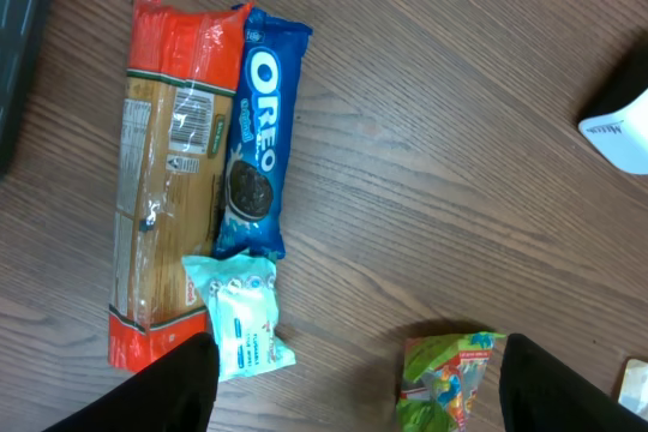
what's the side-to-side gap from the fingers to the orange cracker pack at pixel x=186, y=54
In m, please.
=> Left 0.11m.
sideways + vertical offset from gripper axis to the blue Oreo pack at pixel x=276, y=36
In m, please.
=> Left 0.06m; up 0.07m.
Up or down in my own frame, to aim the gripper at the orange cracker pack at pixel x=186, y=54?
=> Up.
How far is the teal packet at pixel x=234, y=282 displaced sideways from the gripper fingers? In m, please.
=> Left 0.09m.
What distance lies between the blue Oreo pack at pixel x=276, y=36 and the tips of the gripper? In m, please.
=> 0.26m.
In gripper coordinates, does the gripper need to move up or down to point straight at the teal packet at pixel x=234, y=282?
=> Down.
